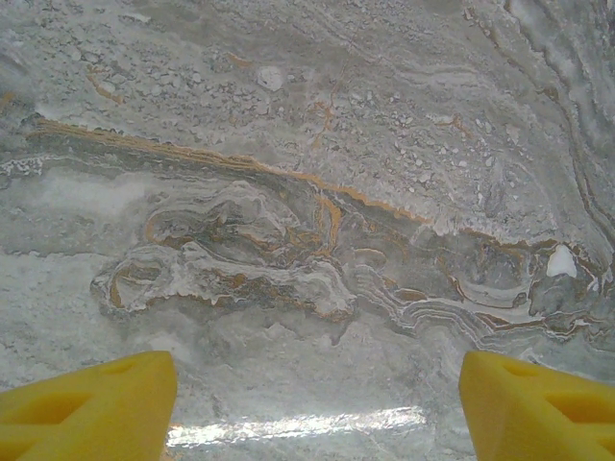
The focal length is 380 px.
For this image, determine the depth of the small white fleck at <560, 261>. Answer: 203 mm
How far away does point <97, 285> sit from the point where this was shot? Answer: 140 mm
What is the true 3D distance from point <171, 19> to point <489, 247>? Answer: 176 mm
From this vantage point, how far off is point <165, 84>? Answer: 144 mm
